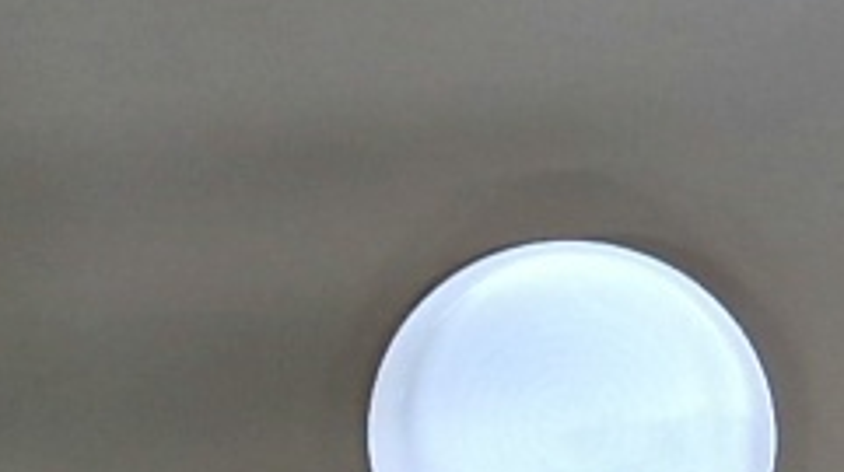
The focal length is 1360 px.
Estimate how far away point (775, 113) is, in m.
0.605
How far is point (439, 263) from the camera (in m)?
0.619
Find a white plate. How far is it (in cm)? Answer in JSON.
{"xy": [569, 382], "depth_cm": 61.6}
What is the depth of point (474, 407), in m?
0.618
